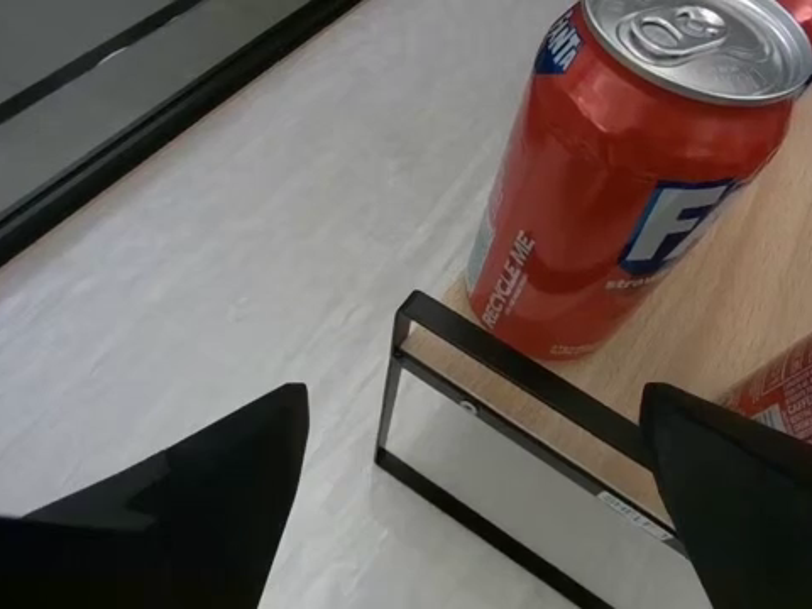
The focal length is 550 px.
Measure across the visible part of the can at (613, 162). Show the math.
Real size ~ 5.5 cm
Endpoints: (515, 125), (720, 204)
Size in pixels = sqrt((720 - 515)**2 + (204 - 125)**2) = 220 px
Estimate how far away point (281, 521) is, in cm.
9.4
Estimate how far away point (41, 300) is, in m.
0.360
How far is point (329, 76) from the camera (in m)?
0.505
